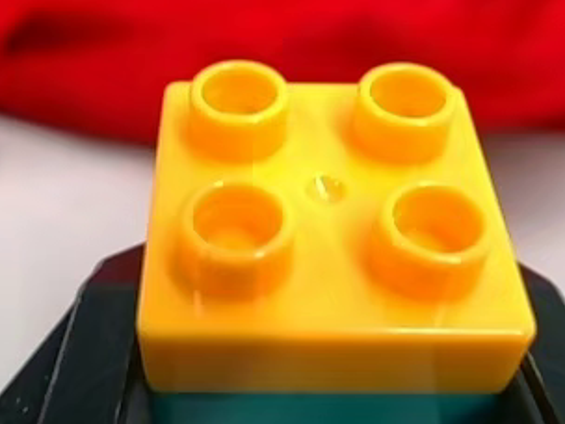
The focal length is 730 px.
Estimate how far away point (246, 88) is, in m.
0.077
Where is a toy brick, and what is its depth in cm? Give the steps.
Location: (328, 274)
Endpoints: (149, 226), (504, 226)
Size in the image = 504 - 149 = 355 px
Physical size ≈ 3.3 cm
Depth = focal length * physical size / size in the image = 730 * 3.3 / 355 = 6.8 cm
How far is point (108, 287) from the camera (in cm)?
7.6
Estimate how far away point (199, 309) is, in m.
0.062
